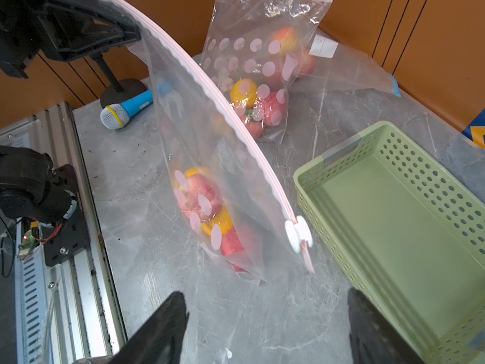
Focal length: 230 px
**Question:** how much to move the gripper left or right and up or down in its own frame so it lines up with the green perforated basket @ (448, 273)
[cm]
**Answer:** 28.3 cm to the right and 20.9 cm down.

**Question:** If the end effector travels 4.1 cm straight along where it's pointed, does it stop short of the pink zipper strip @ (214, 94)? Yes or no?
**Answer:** yes

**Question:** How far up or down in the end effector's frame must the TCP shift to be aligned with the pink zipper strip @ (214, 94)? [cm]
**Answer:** 6.2 cm up.

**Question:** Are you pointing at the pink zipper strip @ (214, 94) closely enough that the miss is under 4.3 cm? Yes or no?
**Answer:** no

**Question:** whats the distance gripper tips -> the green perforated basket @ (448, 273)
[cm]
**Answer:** Roughly 40.4 cm.

